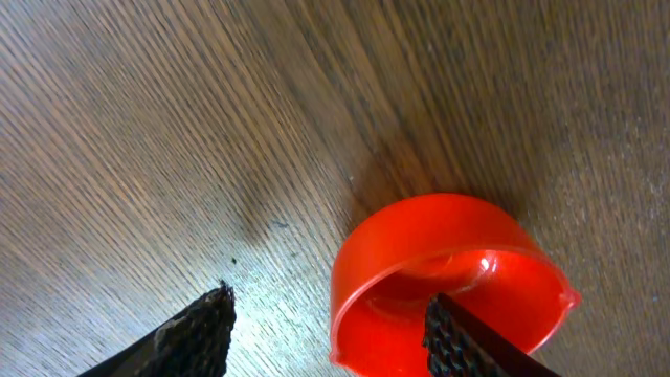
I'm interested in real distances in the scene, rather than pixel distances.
Euclidean distance point (163, 24) to point (590, 275):
15.1 centimetres.
estimated depth of point (407, 202):
8.8 centimetres.
point (17, 111) vs point (590, 275) closest:
Point (17, 111).
depth to point (163, 24):
8.1 centimetres.
point (66, 67) distance from viewpoint:
8.5 centimetres.
depth of point (374, 30):
8.3 centimetres.
